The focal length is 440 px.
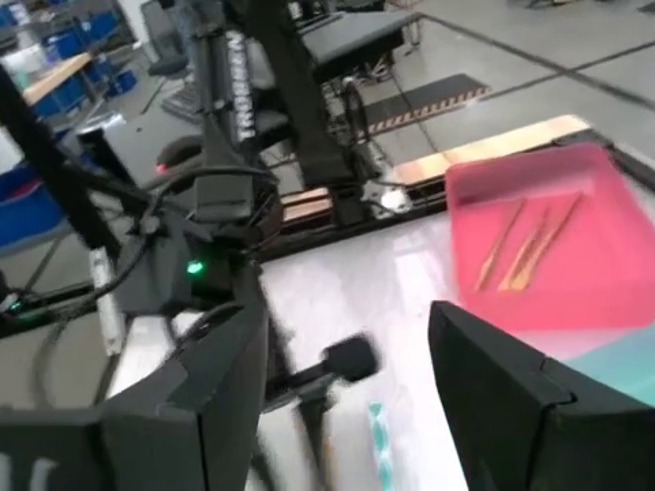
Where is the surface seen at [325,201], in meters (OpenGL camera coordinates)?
(-0.005, 0.071, -0.717)

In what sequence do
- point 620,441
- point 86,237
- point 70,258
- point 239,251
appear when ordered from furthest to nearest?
point 70,258 > point 86,237 > point 239,251 > point 620,441

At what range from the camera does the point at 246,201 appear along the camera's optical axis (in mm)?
361

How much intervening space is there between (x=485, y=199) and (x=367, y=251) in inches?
7.12

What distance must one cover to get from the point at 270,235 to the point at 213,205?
54 mm

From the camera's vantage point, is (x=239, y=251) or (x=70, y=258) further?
(x=70, y=258)

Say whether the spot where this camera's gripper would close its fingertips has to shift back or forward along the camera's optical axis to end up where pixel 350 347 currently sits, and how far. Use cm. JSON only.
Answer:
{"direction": "forward", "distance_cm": 22.0}

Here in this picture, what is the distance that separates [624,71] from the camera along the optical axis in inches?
105.36

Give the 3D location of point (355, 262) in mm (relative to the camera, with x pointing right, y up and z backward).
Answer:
(37, -24, -611)

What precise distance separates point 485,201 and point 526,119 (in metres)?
2.170

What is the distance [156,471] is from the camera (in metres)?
0.046

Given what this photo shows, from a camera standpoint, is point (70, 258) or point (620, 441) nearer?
point (620, 441)

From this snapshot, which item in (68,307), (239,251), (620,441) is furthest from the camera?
(68,307)

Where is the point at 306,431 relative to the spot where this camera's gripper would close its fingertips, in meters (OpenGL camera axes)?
(-0.020, -0.119, -0.216)

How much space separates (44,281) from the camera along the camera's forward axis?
7.849 feet

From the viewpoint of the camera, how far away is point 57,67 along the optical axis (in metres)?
2.271

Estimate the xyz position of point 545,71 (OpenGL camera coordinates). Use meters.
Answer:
(1.417, 1.137, -2.964)

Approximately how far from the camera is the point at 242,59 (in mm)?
373

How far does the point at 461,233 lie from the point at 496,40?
372.0 cm

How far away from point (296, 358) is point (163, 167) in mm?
580

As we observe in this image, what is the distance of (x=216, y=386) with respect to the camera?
0.066 m

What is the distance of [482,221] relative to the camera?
605mm

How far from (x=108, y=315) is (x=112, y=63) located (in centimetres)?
510.6

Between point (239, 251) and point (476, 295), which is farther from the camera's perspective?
point (476, 295)

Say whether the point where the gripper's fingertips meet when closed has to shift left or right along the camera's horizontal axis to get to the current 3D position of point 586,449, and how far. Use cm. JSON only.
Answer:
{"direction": "right", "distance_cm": 2.9}

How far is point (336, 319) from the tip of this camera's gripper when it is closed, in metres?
0.434

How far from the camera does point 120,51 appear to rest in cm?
479.6
